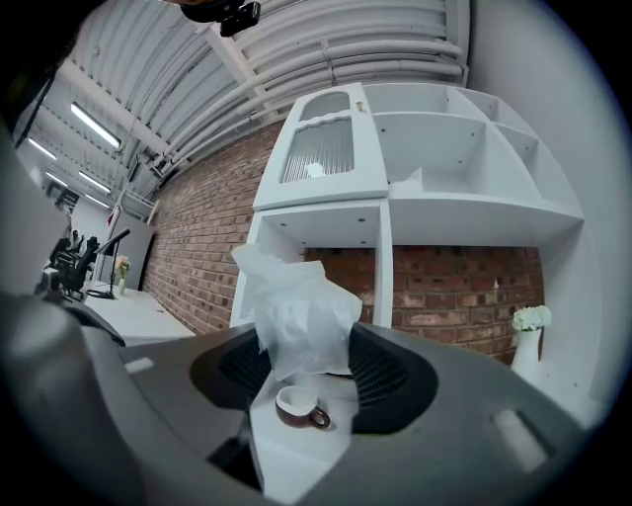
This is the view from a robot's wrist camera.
Distance of pixel (322, 378) from camera < 300 mm? Return a boolean.
Answer: false
How far does the camera sit from pixel (376, 155)?
Answer: 259 mm
What's the 3D distance pixel (420, 154) to pixel (376, 155)?
Answer: 325 mm
what is distance of pixel (304, 316) to the camera
Answer: 77 mm
How far apart are pixel (313, 289) and pixel (233, 170) in real space, point to point?
Answer: 1353 mm
Tell me how far it is between pixel (322, 378) and pixel (323, 157).
Answer: 595 mm
